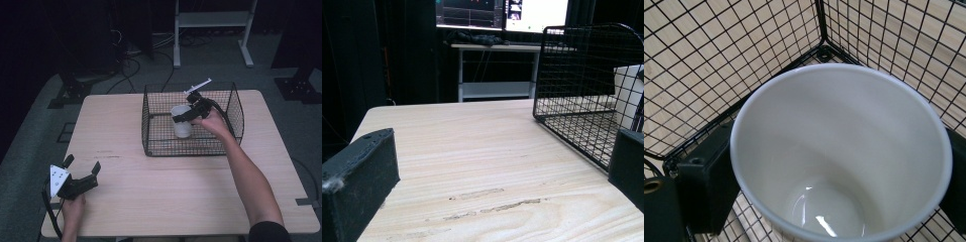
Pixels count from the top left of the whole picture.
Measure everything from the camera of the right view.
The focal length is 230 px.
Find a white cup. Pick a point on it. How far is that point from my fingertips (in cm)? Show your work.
Where the fingertips would meet: at (825, 128), depth ≈ 11.2 cm
White cup: at (841, 149), depth ≈ 11.1 cm
Ahead = object depth - fingertip depth = 11.1 - 11.2 = -0.1 cm
Right of the fingertips ≈ 0.7 cm
Down from the fingertips ≈ 1.0 cm
Total distance = √(ahead² + right² + down²) = √((-0.1)² + 0.7² + 1.0²) = 1.2 cm
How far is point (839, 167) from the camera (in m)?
0.12
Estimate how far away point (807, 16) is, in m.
0.28
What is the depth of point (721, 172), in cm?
6.4
